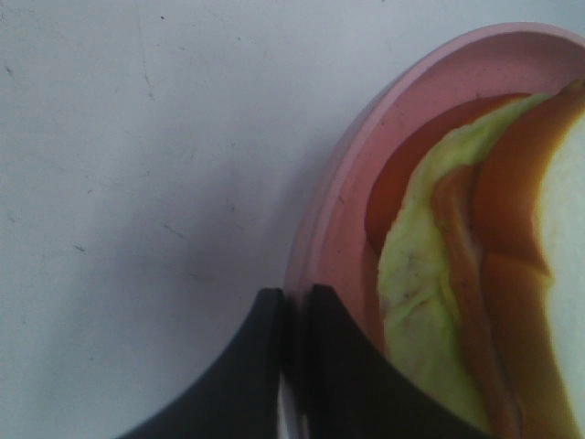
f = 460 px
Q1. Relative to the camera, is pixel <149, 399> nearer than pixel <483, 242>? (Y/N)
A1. N

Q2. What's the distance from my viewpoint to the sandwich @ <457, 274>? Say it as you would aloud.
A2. One hundred thirty-six millimetres

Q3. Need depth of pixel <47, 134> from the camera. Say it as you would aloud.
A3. Two hundred eight millimetres

